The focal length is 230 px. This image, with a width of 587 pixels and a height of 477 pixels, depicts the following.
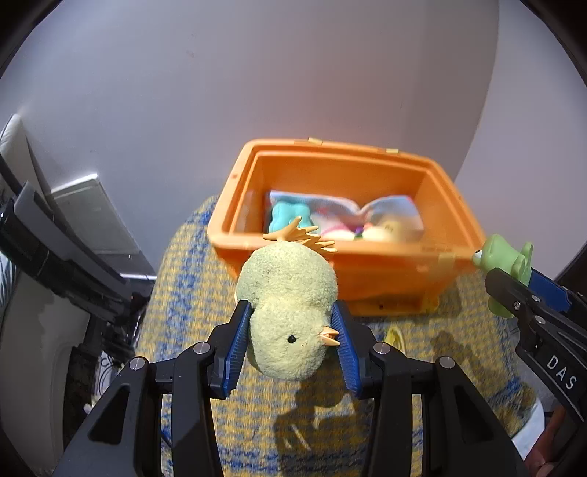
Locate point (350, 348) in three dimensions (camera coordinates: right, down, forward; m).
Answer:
(0.021, 0.036, 0.074)

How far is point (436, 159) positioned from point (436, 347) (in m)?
0.389

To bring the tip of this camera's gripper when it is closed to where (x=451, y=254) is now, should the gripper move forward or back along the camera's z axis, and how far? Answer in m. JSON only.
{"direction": "forward", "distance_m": 0.039}

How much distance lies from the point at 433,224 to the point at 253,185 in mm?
257

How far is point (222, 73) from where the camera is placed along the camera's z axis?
278 millimetres

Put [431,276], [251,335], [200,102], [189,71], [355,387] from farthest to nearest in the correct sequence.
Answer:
[200,102]
[189,71]
[431,276]
[251,335]
[355,387]

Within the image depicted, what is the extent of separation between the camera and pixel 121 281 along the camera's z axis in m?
0.559

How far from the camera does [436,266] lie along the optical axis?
0.584ft

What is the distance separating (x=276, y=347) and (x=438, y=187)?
12.06 inches

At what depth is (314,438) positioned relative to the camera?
0.596 ft

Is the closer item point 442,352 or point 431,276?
point 431,276

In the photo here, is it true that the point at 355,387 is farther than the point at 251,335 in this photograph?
No

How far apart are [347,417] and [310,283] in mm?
206

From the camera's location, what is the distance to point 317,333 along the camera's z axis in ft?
0.292

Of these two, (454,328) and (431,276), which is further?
(454,328)

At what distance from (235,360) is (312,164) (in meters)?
0.281

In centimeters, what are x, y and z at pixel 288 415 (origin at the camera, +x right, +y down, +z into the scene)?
(-0.5, 18.5, 20.0)

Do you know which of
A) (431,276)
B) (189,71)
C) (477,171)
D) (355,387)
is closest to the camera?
(355,387)

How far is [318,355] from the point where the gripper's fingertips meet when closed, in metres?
0.045

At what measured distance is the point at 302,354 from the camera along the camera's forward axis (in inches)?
3.35

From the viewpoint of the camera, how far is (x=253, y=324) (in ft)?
0.312

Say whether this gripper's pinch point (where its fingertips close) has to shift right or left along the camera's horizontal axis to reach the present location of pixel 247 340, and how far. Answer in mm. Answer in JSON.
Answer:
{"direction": "left", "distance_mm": 21}

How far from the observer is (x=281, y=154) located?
292 millimetres

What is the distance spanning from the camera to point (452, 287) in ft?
0.982

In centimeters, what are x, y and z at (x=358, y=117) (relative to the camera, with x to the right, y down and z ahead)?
(11.9, -23.8, 34.8)

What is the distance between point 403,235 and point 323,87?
0.277 meters

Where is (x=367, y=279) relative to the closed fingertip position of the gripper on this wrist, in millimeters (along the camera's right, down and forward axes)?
(75, -4, 88)
